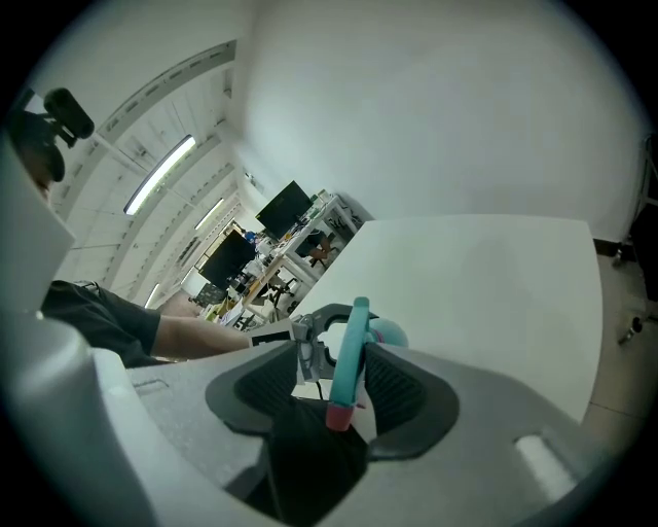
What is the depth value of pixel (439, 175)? 89.7 cm.
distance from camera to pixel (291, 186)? 160.0 cm.
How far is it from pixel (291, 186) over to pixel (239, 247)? 87.4 cm.
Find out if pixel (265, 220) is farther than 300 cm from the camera No.
